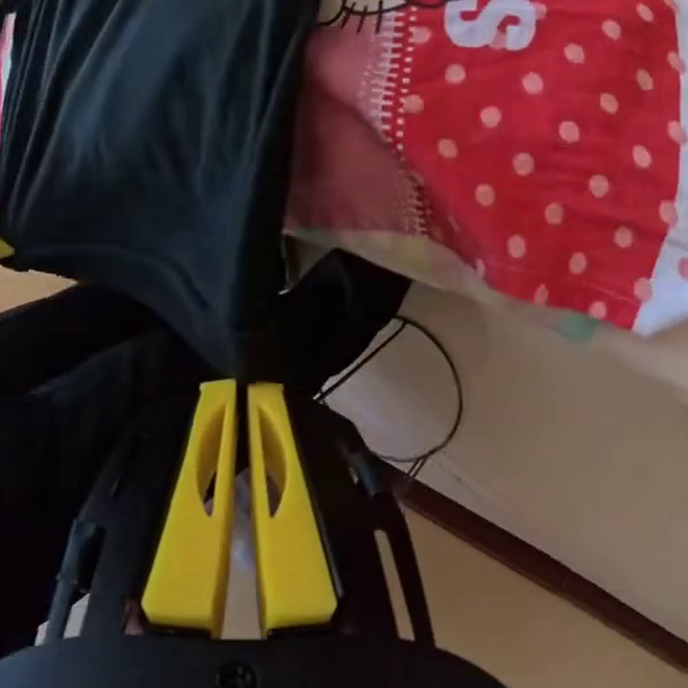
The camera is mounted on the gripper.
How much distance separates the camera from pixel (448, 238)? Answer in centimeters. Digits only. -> 15.6
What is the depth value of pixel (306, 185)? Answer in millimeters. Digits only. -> 171
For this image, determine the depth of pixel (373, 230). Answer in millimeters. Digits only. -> 169
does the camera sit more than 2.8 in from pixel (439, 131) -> yes
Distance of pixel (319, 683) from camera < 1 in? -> no
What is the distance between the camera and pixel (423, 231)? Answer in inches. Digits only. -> 6.3
